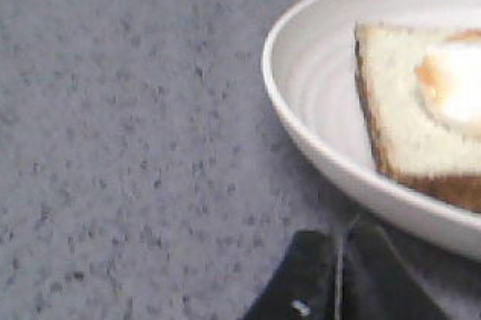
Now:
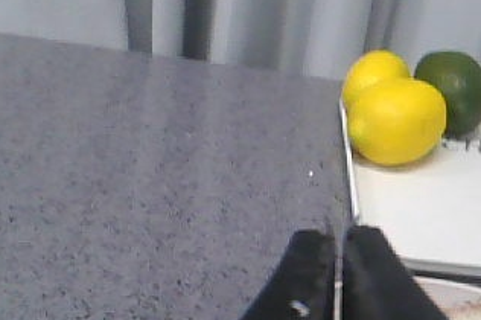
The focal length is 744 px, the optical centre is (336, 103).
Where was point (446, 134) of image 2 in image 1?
out of view
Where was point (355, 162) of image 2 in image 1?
out of view
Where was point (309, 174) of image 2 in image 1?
out of view
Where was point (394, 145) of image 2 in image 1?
out of view
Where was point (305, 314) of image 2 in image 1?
on the gripper
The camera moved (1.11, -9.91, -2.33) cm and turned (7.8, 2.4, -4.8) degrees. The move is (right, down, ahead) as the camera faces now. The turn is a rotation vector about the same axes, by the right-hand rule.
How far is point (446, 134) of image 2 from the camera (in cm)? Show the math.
Match in image 1: out of view, so can't triangulate
Depth ≈ 62.4 cm
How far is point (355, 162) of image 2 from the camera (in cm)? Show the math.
Match in image 1: out of view, so can't triangulate
Depth ≈ 55.4 cm
